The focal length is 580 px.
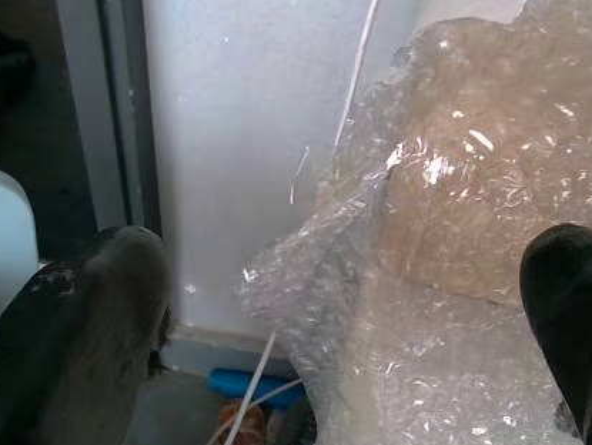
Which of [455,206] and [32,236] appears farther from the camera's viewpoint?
[32,236]

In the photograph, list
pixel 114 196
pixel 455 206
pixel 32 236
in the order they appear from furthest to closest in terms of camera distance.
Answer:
pixel 114 196, pixel 32 236, pixel 455 206

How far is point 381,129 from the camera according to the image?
0.166 m

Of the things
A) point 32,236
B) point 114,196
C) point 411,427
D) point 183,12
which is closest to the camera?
point 411,427

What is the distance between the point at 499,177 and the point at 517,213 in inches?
0.40

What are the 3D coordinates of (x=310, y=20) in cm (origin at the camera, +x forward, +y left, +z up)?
(67.1, -1.8, 23.6)

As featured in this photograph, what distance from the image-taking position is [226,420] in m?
0.904

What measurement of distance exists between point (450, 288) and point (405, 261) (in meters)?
0.014

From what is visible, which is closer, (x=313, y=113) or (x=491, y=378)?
(x=491, y=378)

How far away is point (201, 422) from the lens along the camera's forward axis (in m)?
0.918

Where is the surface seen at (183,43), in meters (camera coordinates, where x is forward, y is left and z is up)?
(0.712, 0.138, 0.220)

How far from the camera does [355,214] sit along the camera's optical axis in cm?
16.5

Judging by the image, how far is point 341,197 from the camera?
0.167 metres

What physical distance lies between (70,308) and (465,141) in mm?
106

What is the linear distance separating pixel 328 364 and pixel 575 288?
0.137 metres

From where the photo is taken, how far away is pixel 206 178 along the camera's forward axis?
2.683ft

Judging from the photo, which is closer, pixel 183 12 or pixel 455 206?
pixel 455 206

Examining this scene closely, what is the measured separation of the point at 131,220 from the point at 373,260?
2.302 ft

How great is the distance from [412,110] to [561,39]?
0.135ft

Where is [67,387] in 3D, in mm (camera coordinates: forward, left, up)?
(64, 25, -18)

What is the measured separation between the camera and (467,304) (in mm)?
158

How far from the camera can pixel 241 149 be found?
782 mm

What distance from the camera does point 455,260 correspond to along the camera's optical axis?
0.504 ft
